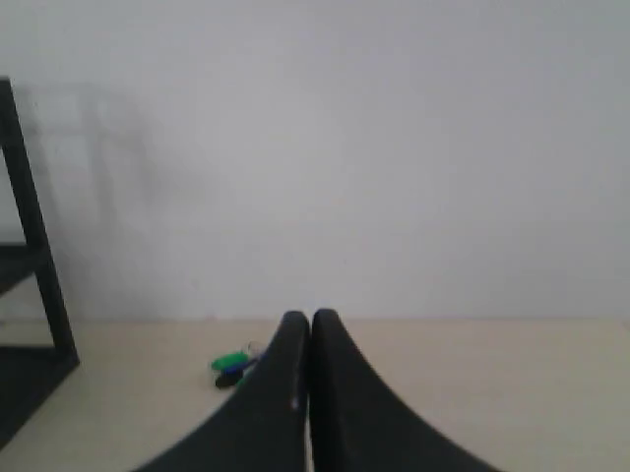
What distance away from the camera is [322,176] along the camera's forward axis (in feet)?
2.11

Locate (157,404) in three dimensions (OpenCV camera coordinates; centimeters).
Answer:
(-18.3, 22.1, 57.3)

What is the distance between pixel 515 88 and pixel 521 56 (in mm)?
37

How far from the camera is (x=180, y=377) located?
0.62 meters

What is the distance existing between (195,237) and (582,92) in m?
0.53

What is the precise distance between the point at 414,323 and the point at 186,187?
1.242 feet

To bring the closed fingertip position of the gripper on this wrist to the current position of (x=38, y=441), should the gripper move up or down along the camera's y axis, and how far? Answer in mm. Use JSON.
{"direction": "down", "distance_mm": 211}

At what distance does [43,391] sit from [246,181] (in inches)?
14.03

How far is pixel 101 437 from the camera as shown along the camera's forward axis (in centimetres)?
53.0

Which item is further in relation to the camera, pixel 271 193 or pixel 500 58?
pixel 271 193

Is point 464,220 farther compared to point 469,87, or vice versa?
point 464,220

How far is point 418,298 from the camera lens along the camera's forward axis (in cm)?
69.7

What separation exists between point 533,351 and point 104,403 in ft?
1.75

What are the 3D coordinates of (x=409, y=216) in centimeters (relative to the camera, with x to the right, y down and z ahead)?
(12.9, 0.0, 65.3)

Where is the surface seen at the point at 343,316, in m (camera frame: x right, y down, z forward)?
(0.044, 0.148, 0.720)

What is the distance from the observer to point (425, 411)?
1.762ft

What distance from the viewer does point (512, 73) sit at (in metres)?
0.58

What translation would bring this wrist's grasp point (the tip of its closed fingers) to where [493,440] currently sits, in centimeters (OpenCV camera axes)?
(18.2, 19.4, 37.3)

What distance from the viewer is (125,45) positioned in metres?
0.61

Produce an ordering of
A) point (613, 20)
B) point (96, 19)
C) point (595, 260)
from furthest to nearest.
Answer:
point (595, 260), point (96, 19), point (613, 20)

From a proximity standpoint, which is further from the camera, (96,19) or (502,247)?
(502,247)

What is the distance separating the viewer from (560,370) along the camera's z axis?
0.59 metres

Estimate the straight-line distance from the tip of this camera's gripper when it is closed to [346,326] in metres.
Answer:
0.61

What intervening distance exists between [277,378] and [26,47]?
689 mm

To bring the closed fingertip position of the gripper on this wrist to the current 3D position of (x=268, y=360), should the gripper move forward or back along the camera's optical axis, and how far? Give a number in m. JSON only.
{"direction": "back", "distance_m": 0.030}

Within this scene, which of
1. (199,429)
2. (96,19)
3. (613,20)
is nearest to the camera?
(199,429)

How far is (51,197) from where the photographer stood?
0.69m
